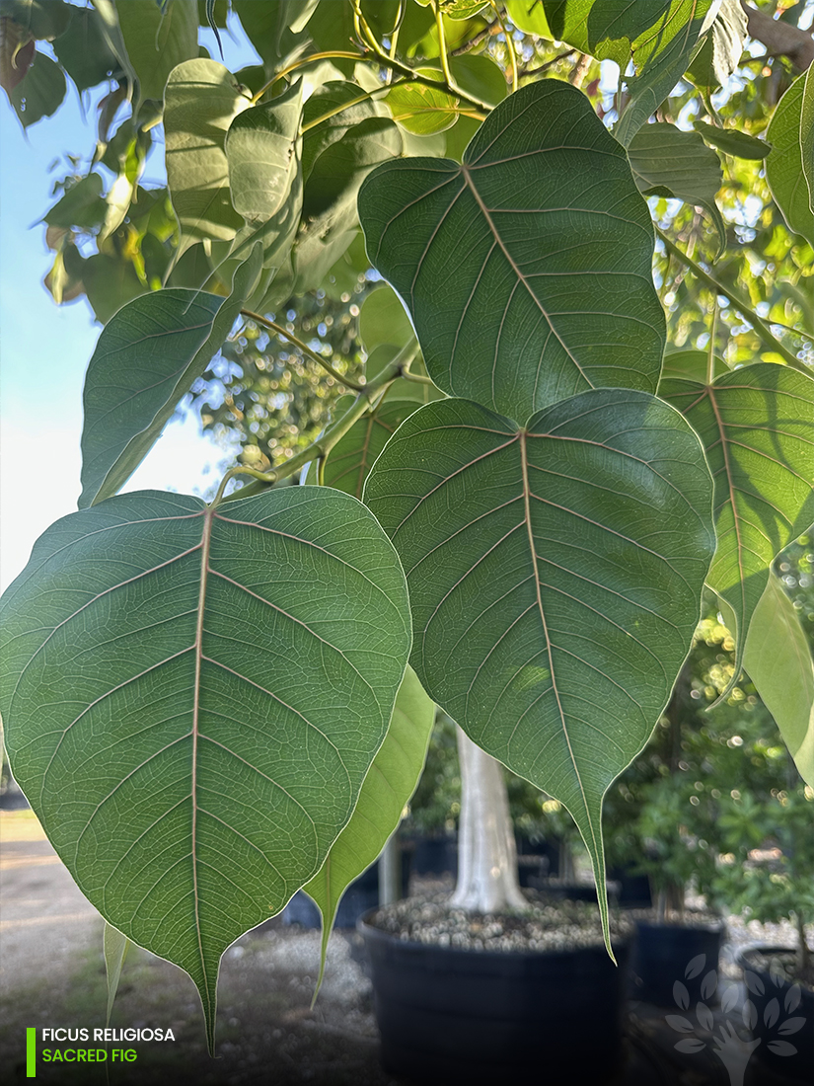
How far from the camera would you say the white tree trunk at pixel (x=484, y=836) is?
251.7 cm.
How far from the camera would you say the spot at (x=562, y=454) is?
83.9 cm.
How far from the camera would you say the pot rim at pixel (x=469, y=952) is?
226.5 cm.
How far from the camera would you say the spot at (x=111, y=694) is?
79.4 cm.
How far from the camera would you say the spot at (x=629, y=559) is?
83.2 cm.
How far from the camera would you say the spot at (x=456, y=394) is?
85.0 cm.
